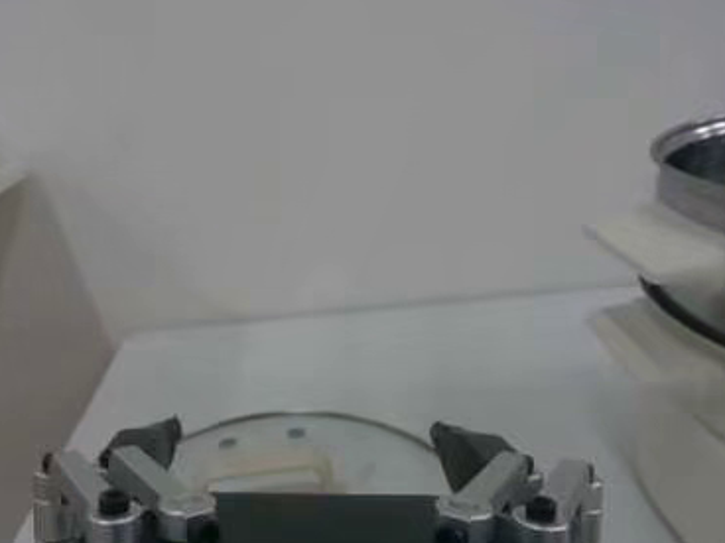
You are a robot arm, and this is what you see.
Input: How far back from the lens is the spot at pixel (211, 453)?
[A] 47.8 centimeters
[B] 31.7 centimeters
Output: [A] 47.8 centimeters
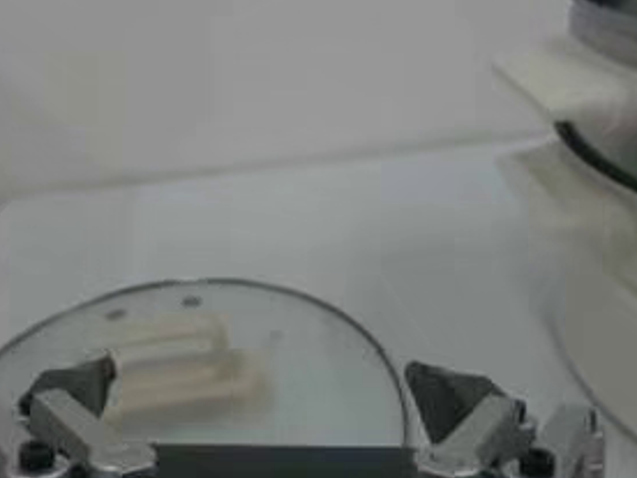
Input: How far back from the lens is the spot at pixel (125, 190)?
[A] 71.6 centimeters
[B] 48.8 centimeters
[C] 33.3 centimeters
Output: [A] 71.6 centimeters
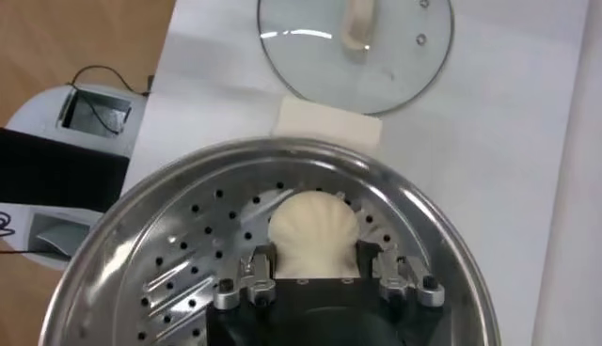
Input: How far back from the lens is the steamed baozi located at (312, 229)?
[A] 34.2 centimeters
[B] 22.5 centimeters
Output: [B] 22.5 centimeters
